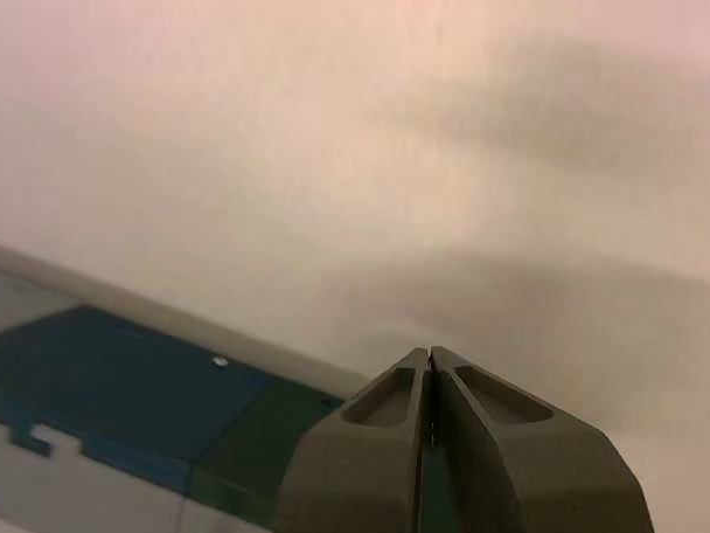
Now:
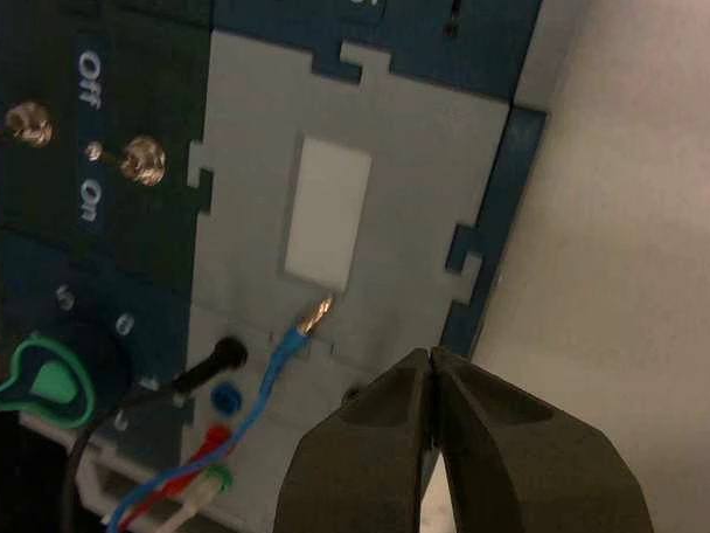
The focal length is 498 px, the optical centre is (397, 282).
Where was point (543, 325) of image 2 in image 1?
out of view
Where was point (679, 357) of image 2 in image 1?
out of view
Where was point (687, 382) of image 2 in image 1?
out of view
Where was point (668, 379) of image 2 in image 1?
out of view
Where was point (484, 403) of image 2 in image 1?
on the gripper
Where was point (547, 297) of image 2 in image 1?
out of view
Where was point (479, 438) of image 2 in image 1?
on the gripper
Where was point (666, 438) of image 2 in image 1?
out of view
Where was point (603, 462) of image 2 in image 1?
on the gripper
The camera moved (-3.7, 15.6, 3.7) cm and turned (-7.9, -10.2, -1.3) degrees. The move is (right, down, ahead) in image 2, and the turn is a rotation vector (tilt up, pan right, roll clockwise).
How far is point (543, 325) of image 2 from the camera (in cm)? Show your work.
Match in image 1: out of view, so can't triangulate
Estimated depth ≈ 24.2 cm
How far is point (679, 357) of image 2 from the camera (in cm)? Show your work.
Match in image 1: out of view, so can't triangulate
Estimated depth ≈ 22.6 cm
